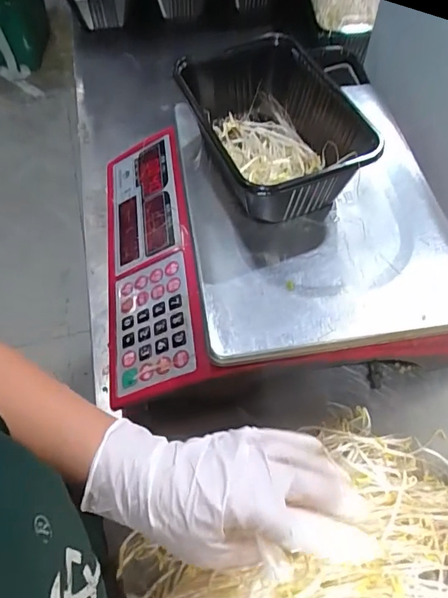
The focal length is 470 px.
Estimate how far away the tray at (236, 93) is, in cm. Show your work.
Edge pixels: (234, 46), (331, 205)
Physical span: about 16.3 cm
Span in pixels = sqrt((331 - 234)^2 + (205 - 46)^2) = 186 px
Distance = focal length * physical span / span in pixels = 470 * 16.3 / 186 = 41.2 cm
